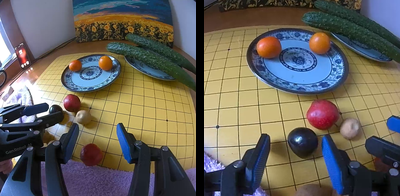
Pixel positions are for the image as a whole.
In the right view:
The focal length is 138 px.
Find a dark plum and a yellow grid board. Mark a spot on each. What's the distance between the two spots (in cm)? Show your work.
Dark plum: pixel (303, 142), depth ≈ 11.0 cm
Yellow grid board: pixel (228, 88), depth ≈ 15.6 cm
Difference in the image plane ≈ 10.2 cm
Depth difference = 15.6 − 11.0 = 4.6 cm
Distance = √(difference in the image plane² + depth difference²) = √(10.2² + 4.6²) = 11.2 cm
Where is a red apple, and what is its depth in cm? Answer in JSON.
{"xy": [322, 114], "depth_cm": 12.5}
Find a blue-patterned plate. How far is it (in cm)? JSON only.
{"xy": [298, 81], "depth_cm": 17.2}
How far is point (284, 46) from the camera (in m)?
0.210
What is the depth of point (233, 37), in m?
0.217
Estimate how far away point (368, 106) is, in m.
0.174
